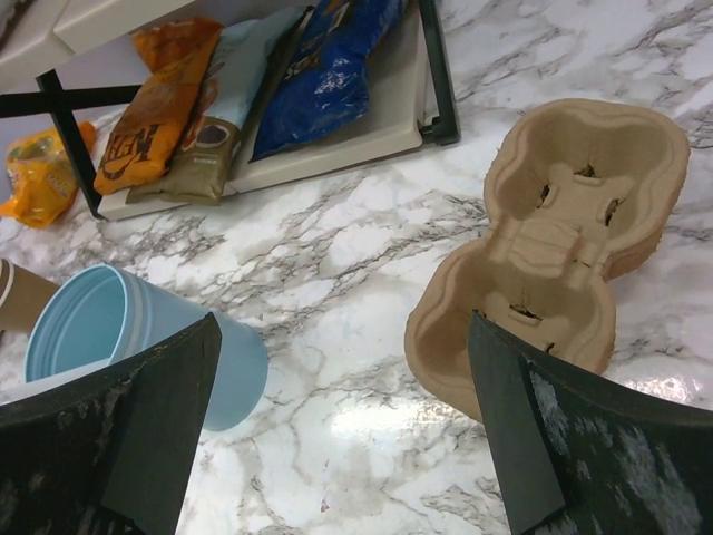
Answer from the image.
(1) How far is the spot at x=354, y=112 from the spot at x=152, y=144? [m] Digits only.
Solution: 0.276
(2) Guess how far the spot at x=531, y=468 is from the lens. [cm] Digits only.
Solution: 9.5
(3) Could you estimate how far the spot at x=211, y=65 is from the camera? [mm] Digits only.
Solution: 551
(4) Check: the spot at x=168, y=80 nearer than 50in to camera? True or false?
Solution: true
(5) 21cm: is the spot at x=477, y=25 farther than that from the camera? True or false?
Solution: true
